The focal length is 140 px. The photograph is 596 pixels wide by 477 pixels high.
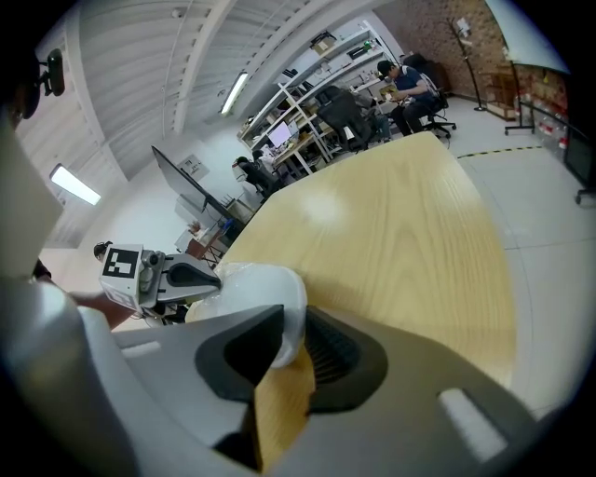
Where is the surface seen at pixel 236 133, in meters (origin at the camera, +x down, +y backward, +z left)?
(-2.850, -3.238, 1.705)

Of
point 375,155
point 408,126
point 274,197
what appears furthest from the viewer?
point 408,126

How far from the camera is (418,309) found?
7.8 cm

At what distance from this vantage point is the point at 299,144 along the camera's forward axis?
221.5 centimetres

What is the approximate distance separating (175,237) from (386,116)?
416.3cm

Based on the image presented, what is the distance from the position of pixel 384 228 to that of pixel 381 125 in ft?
7.74

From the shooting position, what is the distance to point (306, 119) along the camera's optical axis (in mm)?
2393

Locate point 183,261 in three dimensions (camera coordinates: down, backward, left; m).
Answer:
(0.046, -0.207, 0.201)

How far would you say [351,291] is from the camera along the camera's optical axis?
0.415ft

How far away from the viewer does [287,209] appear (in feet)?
1.25

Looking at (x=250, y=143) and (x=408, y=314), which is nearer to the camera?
(x=408, y=314)

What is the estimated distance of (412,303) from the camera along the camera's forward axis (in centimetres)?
8.5

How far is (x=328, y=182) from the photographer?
0.33 m

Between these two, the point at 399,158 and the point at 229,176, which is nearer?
the point at 399,158

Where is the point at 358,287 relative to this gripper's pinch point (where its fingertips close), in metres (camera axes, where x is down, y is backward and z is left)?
(-0.003, -0.018, -0.066)

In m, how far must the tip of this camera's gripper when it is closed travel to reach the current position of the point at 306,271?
0.08

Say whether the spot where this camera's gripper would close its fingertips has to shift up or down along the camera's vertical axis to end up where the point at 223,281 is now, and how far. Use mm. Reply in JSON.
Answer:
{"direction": "down", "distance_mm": 26}

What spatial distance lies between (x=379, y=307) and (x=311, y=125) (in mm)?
3351

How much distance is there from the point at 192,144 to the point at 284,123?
214.5 centimetres

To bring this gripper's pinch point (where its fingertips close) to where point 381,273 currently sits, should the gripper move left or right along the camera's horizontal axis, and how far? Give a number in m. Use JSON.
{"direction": "right", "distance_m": 0.087}

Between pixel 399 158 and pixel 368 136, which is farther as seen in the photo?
pixel 368 136

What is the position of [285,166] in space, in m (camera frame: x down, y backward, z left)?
(-1.321, -2.513, 0.221)

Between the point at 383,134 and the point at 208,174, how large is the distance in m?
3.40

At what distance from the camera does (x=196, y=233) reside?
1841 millimetres

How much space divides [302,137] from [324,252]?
2929 millimetres

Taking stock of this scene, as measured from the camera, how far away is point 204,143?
8.599 feet

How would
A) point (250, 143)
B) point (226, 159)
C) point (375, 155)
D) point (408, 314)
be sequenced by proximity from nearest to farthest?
point (408, 314)
point (375, 155)
point (226, 159)
point (250, 143)
